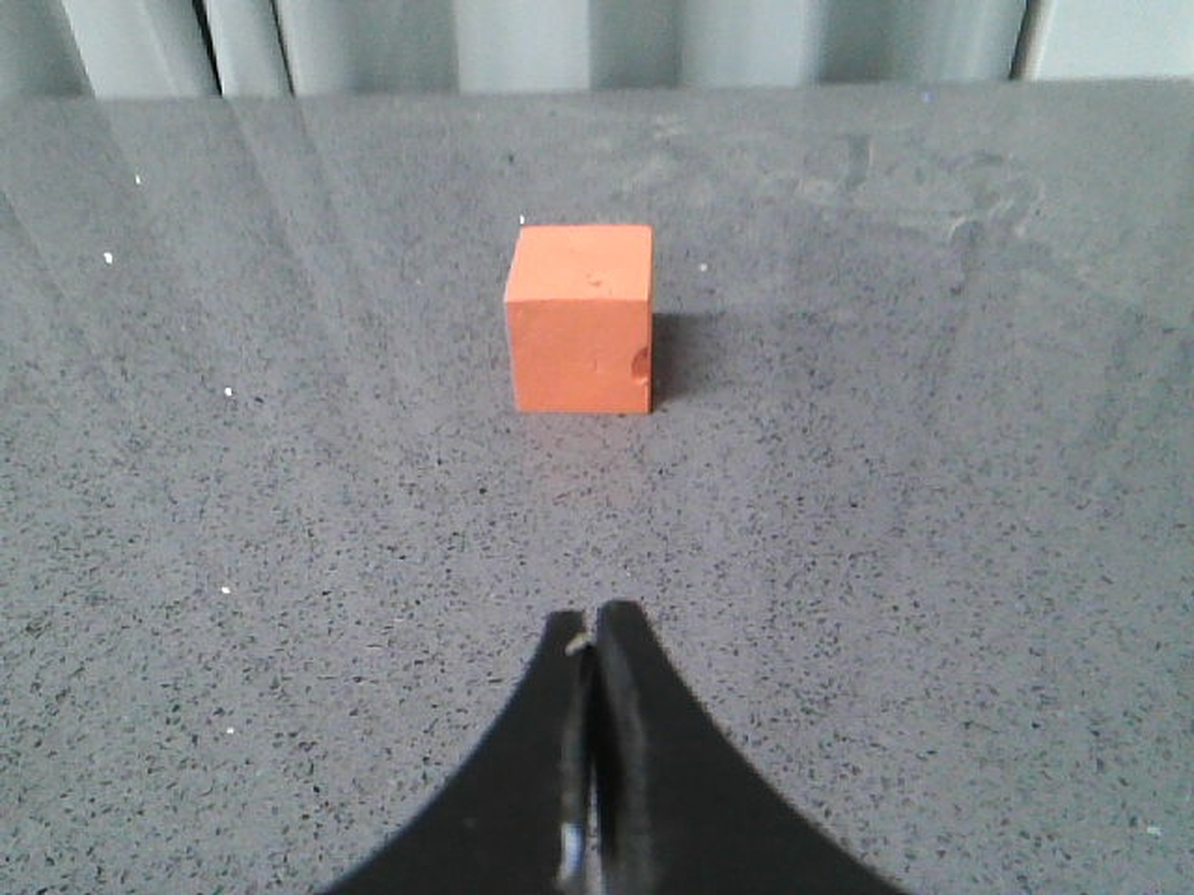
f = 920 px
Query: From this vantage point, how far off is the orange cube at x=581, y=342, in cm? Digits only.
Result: 38.3
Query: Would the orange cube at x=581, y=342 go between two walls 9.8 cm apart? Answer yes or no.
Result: yes
